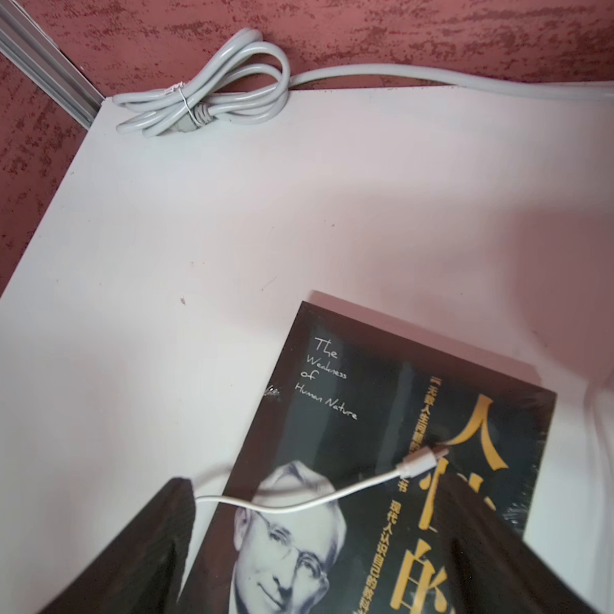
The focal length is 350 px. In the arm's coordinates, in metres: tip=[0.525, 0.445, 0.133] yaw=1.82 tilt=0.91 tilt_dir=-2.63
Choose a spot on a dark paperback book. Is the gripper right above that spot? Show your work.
Dark paperback book: pixel (382, 531)
Where the gripper would land: (370, 480)
Offset right in the picture ≈ 0.005 m
Offset up in the picture ≈ -0.022 m
Picture right, in the arm's axes = (cos(yaw), sin(yaw)) = (cos(1.82), sin(1.82)) = (-0.247, 0.969)
Picture up, in the arm's axes = (-sin(yaw), cos(yaw)) = (-0.969, -0.247)
Move = offset right · picture right + offset up · picture up = 0.005 · (-0.247, 0.969) + (-0.022) · (-0.969, -0.247) = (0.020, 0.010) m
New position = tip + move = (0.525, 0.445) + (0.020, 0.010) = (0.545, 0.455) m
Distance to move = √(0.020² + 0.010²) = 0.022 m
Lined up (within 0.02 m)? 0.022 ≥ 0.02, so no
